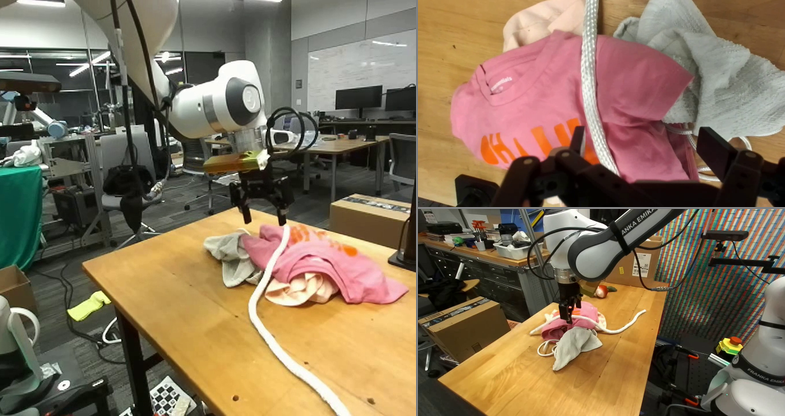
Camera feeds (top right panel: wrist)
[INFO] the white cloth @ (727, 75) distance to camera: 17.5 centimetres.
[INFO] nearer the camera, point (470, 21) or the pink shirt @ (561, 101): The pink shirt @ (561, 101).
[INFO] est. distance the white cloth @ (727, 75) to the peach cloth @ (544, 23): 19.2 centimetres.
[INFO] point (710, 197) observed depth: 8.6 centimetres.
